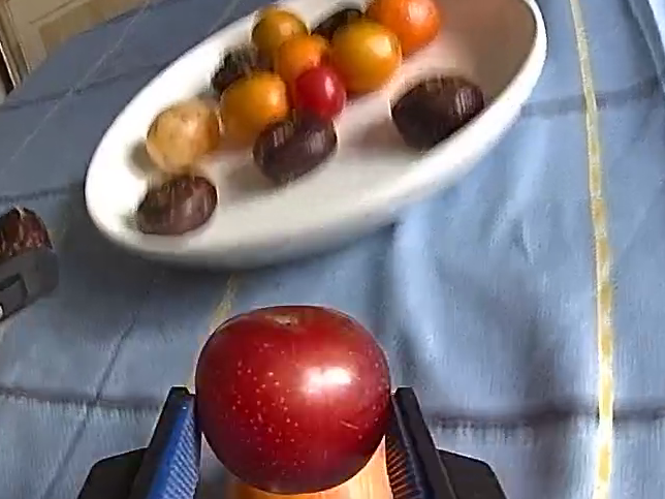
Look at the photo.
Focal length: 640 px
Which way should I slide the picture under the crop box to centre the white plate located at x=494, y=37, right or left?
left

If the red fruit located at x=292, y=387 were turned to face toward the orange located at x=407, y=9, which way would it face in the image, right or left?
right

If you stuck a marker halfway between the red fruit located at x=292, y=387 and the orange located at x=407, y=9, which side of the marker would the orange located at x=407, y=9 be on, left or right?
right

